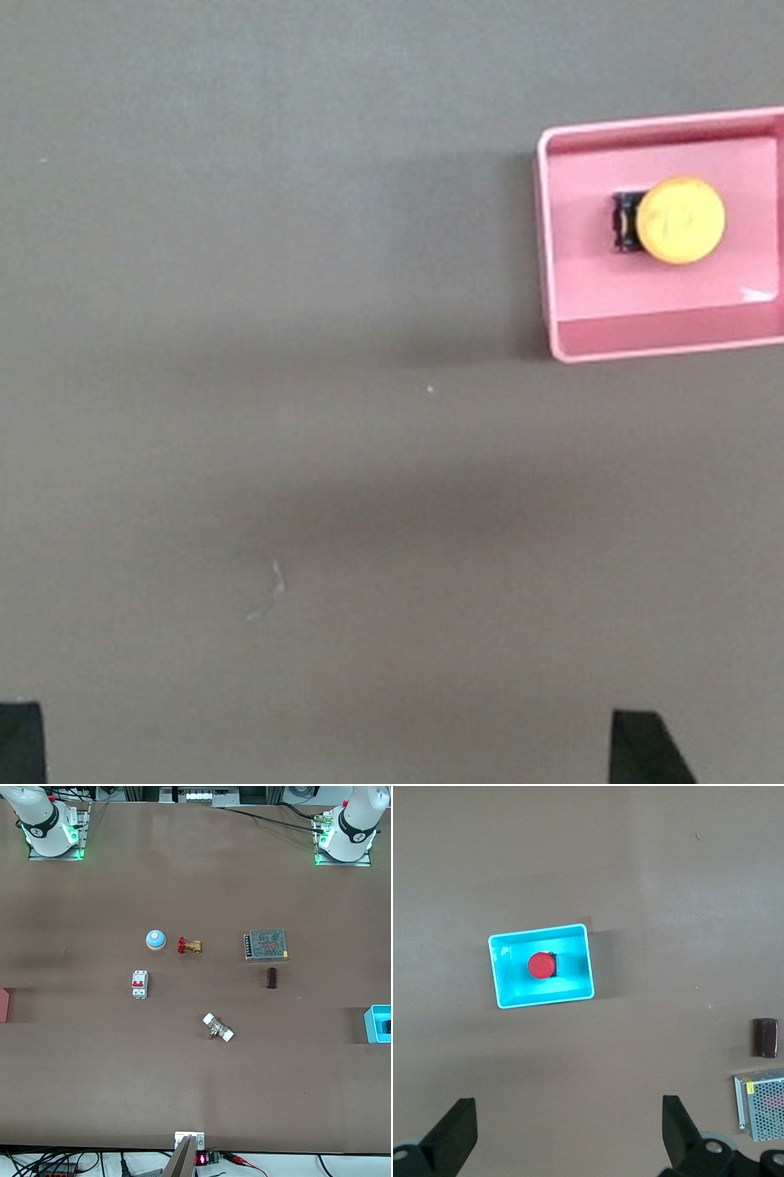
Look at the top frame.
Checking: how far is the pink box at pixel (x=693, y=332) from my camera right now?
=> 481 millimetres
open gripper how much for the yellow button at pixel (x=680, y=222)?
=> 39 millimetres
